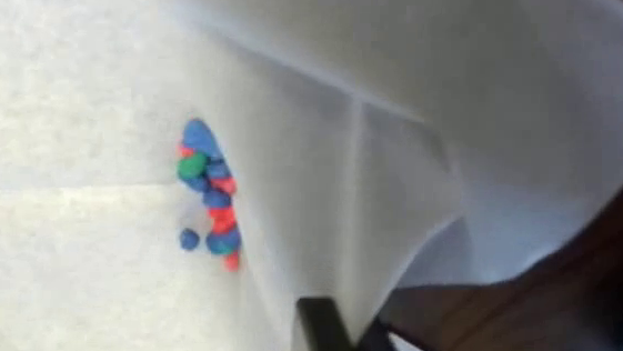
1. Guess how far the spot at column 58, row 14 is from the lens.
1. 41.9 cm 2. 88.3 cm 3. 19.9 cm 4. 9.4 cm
3.
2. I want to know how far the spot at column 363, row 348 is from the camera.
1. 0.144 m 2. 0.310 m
1.
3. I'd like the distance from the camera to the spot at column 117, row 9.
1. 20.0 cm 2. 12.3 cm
1.
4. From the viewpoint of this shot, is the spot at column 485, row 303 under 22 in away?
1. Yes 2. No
1.
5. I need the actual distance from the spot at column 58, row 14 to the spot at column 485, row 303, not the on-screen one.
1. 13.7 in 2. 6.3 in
2.
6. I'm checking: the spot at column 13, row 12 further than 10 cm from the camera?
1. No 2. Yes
2.
